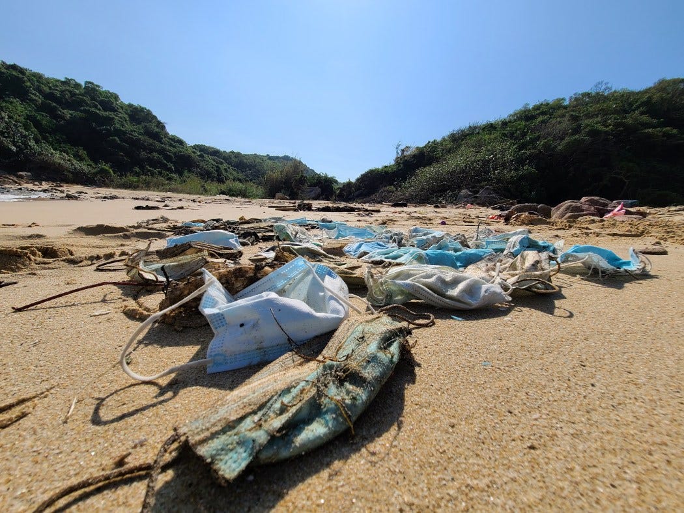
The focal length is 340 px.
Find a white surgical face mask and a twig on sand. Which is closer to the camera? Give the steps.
White surgical face mask: at (261, 316), depth ≈ 28.1 cm
Twig on sand: at (84, 288), depth ≈ 38.4 cm
Compare the depths: 28.1 < 38.4
Answer: white surgical face mask
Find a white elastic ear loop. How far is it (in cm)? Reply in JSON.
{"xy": [149, 323], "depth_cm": 24.7}
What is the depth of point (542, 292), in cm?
42.2
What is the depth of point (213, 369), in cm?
26.2
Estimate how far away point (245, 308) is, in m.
0.280
